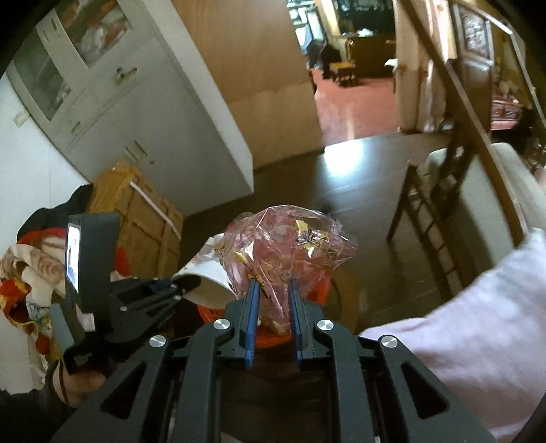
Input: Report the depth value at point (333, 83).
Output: Along the camera's viewing axis, point (333, 83) is 88.4 inches out.
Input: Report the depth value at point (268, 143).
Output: Along the camera's viewing axis, point (268, 143) is 53.3 inches out.
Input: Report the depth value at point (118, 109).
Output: Along the camera's viewing axis, point (118, 109) is 23.4 inches out.
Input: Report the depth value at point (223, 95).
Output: Along the camera's viewing axis, point (223, 95) is 40.1 inches out.
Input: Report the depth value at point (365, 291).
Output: Along the camera's viewing axis, point (365, 291) is 29.6 inches out.
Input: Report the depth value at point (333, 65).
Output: Along the camera's viewing axis, point (333, 65) is 85.4 inches out.
